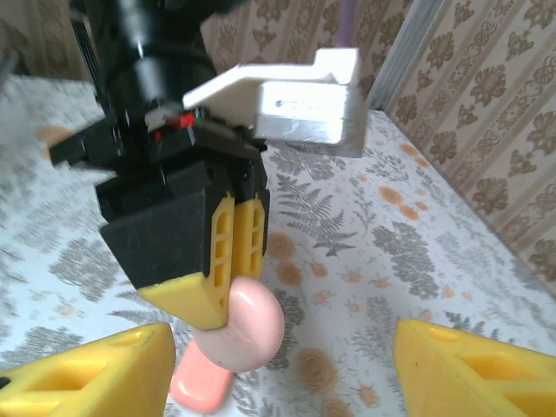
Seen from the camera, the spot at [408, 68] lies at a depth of 77.0 cm.
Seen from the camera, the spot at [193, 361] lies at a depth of 27.3 cm.
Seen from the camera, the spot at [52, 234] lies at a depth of 34.0 cm.
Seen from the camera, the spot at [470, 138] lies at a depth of 63.8 cm.
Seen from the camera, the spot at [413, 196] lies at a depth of 56.9 cm.
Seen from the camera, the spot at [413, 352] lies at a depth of 8.2 cm.
